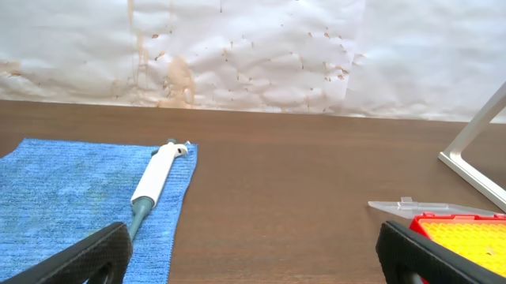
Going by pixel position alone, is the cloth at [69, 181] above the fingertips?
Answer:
yes
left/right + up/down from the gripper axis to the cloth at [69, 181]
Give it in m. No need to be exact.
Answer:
0.27 to the left and 0.14 down
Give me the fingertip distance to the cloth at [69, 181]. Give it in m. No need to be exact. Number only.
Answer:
0.37
